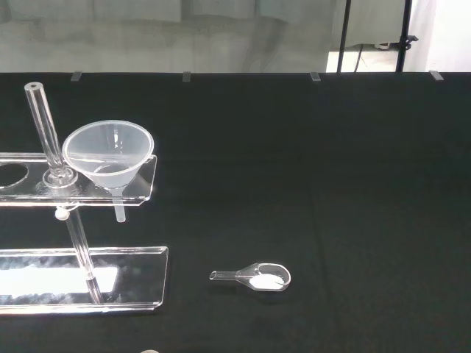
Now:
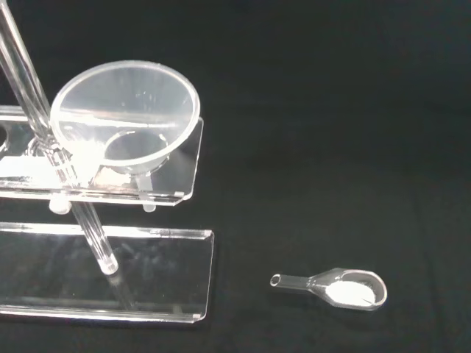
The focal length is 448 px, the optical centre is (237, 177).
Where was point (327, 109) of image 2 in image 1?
[253, 162]
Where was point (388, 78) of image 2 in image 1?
[297, 139]
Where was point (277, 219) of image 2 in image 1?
[215, 237]
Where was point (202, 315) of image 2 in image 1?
[159, 302]
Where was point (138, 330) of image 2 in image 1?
[112, 316]
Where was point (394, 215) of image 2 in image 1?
[299, 231]
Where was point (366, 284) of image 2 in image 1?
[277, 274]
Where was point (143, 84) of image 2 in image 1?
[117, 134]
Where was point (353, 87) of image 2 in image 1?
[272, 146]
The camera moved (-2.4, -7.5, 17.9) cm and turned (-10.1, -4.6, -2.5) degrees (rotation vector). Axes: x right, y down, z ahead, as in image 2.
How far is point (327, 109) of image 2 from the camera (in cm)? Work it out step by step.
Match in image 1: (253, 162)
Lens distortion: small
Without the rotation = (253, 162) rotated by (10.1, 4.6, 2.5) degrees = (292, 83)
Disparity in x = 292 - 327 = -35 px
Pixels from centre = 292 - 237 = 55 px
Depth = (focal length · move right - pixels from centre · move ahead) / disparity = (448 · (-2.4) - 55 · 17.9) / (-35) = (-1075.2 - 984.5) / (-35) = -2059.7 / (-35) = 58.8 cm
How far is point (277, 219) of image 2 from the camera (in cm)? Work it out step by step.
Match in image 1: (215, 237)
Lens distortion: small
Without the rotation = (215, 237) rotated by (10.1, 4.6, 2.5) degrees = (250, 157)
Disparity in y = 157 - 219 = -62 px
Pixels from centre = 157 - 177 = -20 px
Depth = (focal length · move down - pixels from centre · move ahead) / disparity = (448 · (-7.5) - (-20) · 17.9) / (-62) = (-3360 - (-358)) / (-62) = -3002 / (-62) = 48.4 cm
